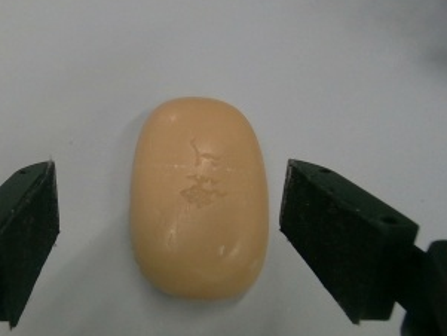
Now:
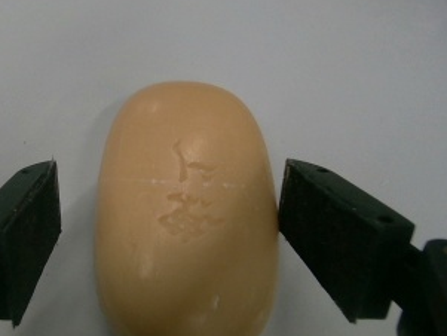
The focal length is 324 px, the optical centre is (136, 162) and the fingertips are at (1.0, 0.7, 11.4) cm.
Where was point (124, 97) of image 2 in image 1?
[149, 109]
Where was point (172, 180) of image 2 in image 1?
[189, 165]
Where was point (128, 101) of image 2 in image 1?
[154, 111]
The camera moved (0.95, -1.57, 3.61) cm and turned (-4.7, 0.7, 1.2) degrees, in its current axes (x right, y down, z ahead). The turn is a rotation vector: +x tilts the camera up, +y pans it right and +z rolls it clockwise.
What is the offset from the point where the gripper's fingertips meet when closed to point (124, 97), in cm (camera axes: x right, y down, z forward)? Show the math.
Match in image 1: (149, 109)
Lens distortion: small
With the camera's turn undone = (149, 109) rotated by (4.7, -0.7, -1.2) degrees = (144, 81)
Shift in x = 144 - 124 = 20 px
Pixels from centre = 144 - 136 = 8 px
Depth = (focal length * move right - pixels from centre * move ahead) / shift = (324 * 0.95 - 8 * 3.61) / 20 = (307.8 - 28.88) / 20 = 278.92 / 20 = 13.9 cm
Right of the camera = (x - centre x) * depth / focal length = (124 - 136) * 13.9 / 324 = -0.5 cm
Down from the camera = (y - centre y) * depth / focal length = (97 - 162) * 13.9 / 324 = -2.8 cm
Offset = (right, down, depth) - fingertips = (-0.5, -2.8, 13.9) - (1.0, 0.7, 11.4) = (-1.5, -3.5, 2.5) cm
Between the fingers? no
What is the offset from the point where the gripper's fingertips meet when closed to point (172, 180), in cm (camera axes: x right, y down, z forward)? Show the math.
Match in image 1: (189, 165)
Lens distortion: small
With the camera's turn undone = (189, 165) rotated by (4.7, -0.7, -1.2) degrees = (185, 137)
Shift in y = 137 - 180 = -43 px
Pixels from centre = 137 - 162 = -25 px
Depth = (focal length * move down - pixels from centre * move ahead) / shift = (324 * (-1.57) - (-25) * 3.61) / (-43) = (-508.68 - (-90.25)) / (-43) = -418.43 / (-43) = 9.7 cm
Right of the camera = (x - centre x) * depth / focal length = (172 - 136) * 9.7 / 324 = 1.1 cm
Down from the camera = (y - centre y) * depth / focal length = (180 - 162) * 9.7 / 324 = 0.5 cm
Offset = (right, down, depth) - fingertips = (1.1, 0.5, 9.7) - (1.0, 0.7, 11.4) = (0.1, -0.2, -1.7) cm
Between the fingers? yes
